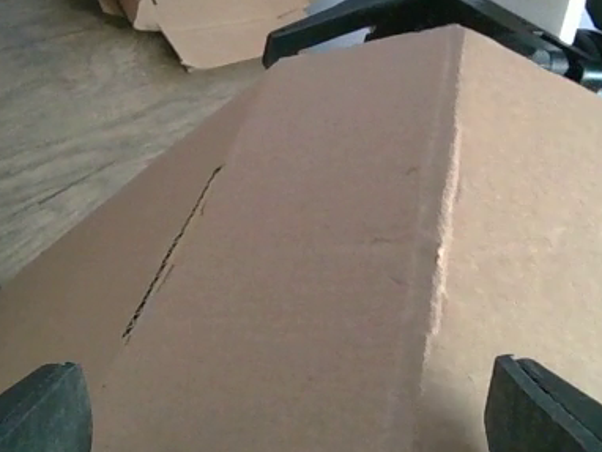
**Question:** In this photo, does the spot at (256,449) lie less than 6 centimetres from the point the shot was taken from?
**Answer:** no

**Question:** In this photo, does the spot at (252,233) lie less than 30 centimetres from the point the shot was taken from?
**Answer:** yes

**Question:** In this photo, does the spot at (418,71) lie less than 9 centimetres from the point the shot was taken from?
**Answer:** no

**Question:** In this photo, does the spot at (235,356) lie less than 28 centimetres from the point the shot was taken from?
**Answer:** yes

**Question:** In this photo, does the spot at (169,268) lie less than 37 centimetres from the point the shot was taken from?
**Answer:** yes

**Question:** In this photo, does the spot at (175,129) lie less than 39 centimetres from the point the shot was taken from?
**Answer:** no

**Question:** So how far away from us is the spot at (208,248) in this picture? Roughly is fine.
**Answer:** From where the picture was taken, the spot at (208,248) is about 16 centimetres away.

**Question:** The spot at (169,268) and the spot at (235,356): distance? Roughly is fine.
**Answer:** The spot at (235,356) lies at a distance from the spot at (169,268) of about 4 centimetres.

